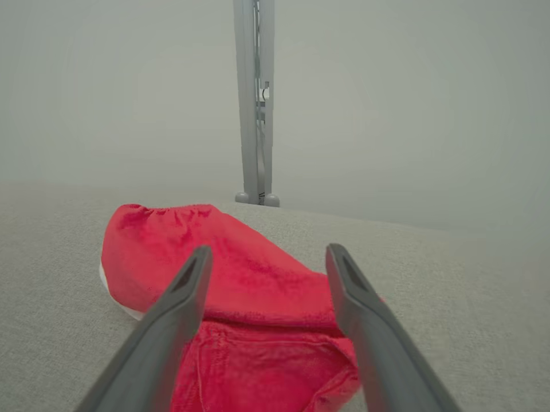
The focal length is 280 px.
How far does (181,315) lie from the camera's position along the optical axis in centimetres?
7.5

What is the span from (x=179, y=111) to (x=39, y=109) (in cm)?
43.4

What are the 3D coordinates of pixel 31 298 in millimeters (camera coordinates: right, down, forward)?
(-231, 87, 249)

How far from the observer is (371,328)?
71 millimetres

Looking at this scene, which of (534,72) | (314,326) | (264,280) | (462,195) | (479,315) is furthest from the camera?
(462,195)

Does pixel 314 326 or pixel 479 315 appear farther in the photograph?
pixel 479 315

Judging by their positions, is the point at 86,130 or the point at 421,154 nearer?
the point at 421,154

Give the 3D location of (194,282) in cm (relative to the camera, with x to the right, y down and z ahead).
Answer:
(-2.5, 2.4, 8.4)

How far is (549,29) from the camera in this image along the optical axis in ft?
1.51

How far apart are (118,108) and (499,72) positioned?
805 millimetres

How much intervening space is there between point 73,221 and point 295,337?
1.184 ft

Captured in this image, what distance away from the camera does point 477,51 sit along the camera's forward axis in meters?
0.50

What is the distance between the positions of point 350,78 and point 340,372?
0.55 meters

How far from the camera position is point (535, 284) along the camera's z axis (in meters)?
0.30

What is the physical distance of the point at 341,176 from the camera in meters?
0.67

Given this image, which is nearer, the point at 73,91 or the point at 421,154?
the point at 421,154

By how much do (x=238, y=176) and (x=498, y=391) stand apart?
0.63m

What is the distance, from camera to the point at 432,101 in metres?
0.55

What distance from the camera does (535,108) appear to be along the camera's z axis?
1.687ft

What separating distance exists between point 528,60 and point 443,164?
0.692 ft

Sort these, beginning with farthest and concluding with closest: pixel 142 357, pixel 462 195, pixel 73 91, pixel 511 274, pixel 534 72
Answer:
pixel 73 91
pixel 462 195
pixel 534 72
pixel 511 274
pixel 142 357

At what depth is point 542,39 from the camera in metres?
0.47

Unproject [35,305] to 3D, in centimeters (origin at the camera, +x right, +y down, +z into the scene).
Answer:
(-22.1, 9.1, 24.2)
